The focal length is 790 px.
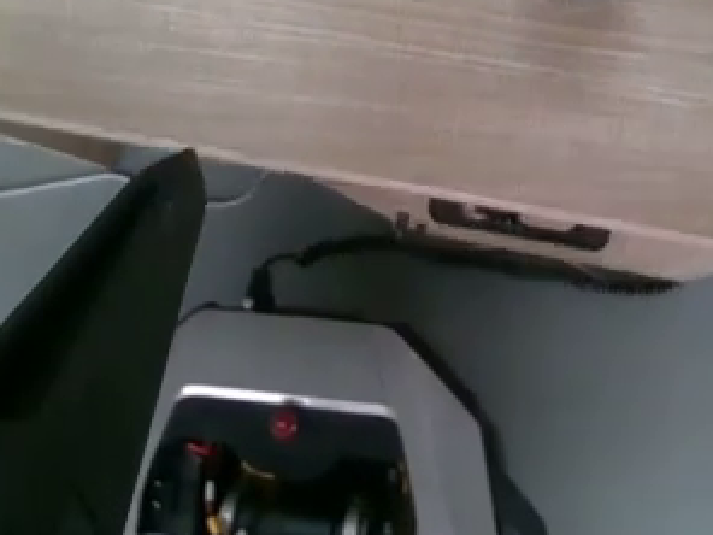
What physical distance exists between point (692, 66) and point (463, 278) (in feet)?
2.457

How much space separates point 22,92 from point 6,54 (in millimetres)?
24

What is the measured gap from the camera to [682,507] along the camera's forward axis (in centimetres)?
98.0

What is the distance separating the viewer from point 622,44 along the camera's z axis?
32.5 cm

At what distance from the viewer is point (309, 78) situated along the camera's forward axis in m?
0.365

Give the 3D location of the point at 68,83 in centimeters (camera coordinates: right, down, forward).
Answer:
(-14.1, -9.2, 39.9)

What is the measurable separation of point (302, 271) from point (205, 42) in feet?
2.442

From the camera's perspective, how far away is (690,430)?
3.221 ft

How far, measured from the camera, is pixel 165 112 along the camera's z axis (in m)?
0.384

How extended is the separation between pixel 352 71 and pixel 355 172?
0.157 ft

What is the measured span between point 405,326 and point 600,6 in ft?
2.462

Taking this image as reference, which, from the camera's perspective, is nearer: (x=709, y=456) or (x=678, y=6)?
(x=678, y=6)

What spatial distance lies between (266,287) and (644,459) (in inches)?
21.72

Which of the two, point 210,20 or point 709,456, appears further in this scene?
point 709,456

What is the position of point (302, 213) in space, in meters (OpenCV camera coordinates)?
(-0.073, -0.078, 1.110)

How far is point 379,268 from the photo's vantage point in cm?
108.8

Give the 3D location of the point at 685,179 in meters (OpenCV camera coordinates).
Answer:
(0.137, -0.037, 0.312)

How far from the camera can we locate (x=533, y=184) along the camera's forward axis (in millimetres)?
331

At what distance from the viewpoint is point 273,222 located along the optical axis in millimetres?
1121

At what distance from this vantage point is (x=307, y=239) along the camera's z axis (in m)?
1.105
